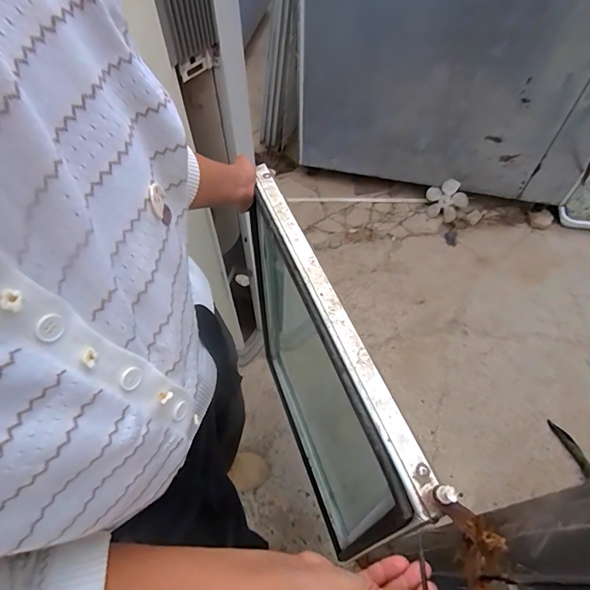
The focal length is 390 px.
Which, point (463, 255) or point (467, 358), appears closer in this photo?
point (467, 358)

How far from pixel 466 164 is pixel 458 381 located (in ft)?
3.014

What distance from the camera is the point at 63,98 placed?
196mm

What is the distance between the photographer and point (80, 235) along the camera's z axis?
0.207 metres

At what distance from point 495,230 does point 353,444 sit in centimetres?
120.0

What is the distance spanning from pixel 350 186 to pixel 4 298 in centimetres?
181.8

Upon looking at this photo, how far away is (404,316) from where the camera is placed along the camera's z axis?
1.475 m

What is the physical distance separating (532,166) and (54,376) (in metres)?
1.827

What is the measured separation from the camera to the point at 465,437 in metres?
1.243

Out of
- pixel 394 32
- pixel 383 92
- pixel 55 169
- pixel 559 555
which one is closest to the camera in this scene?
pixel 55 169

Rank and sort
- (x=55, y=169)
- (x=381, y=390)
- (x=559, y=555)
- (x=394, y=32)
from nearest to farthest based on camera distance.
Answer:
(x=55, y=169), (x=559, y=555), (x=381, y=390), (x=394, y=32)

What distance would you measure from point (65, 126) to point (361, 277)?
1462 millimetres

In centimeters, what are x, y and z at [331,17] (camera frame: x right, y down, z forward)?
(14.9, -112.1, 152.7)

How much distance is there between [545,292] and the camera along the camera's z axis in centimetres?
156.6

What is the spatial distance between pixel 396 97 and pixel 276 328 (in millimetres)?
1164

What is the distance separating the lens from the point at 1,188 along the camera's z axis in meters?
0.175

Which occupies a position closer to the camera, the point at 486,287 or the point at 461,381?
the point at 461,381

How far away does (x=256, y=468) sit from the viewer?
1.124 metres

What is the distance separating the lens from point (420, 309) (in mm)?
1488

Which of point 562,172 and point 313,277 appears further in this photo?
point 562,172

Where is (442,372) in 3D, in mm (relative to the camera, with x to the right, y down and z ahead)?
(517, 268, 1359)

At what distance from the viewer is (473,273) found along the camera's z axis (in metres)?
1.621

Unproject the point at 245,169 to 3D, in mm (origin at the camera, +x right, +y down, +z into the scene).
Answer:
(-82, -210, 640)
